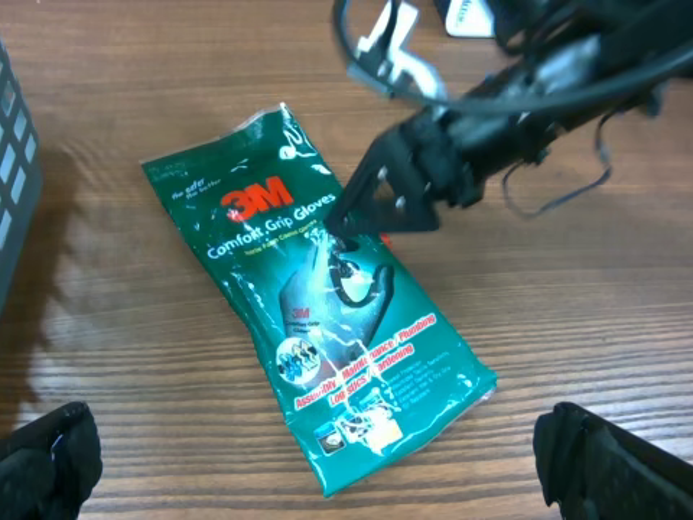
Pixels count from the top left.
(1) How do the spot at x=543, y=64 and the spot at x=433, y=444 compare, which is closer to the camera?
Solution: the spot at x=543, y=64
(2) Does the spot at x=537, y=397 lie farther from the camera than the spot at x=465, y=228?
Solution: no
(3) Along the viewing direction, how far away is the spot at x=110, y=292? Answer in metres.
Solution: 0.335 m
